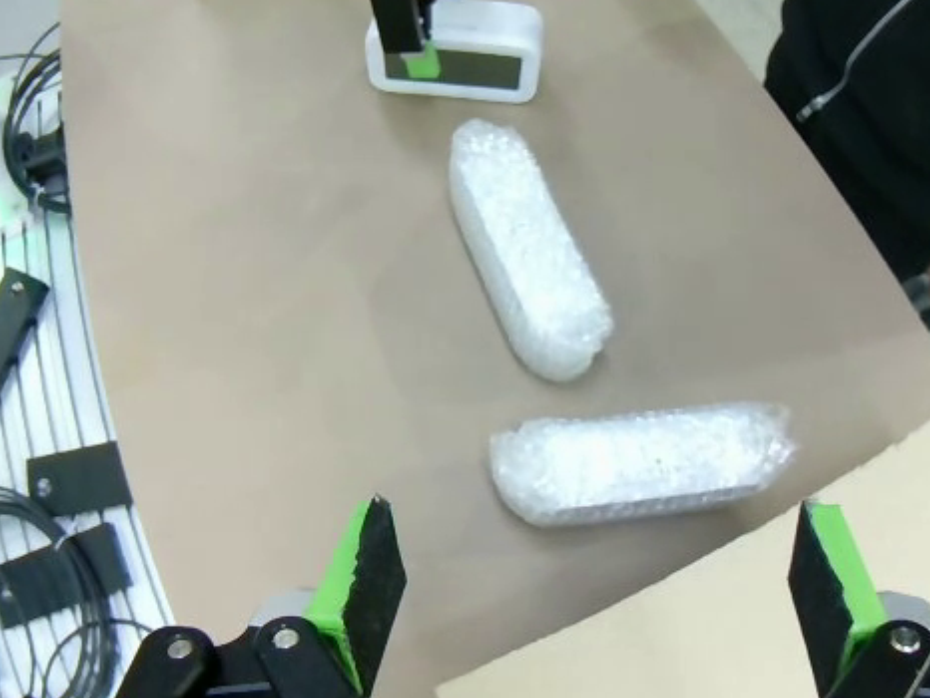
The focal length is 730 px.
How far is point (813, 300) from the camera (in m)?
0.538
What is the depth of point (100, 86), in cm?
54.5
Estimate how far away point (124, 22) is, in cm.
57.7
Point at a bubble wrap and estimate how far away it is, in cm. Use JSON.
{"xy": [549, 304], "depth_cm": 42.9}
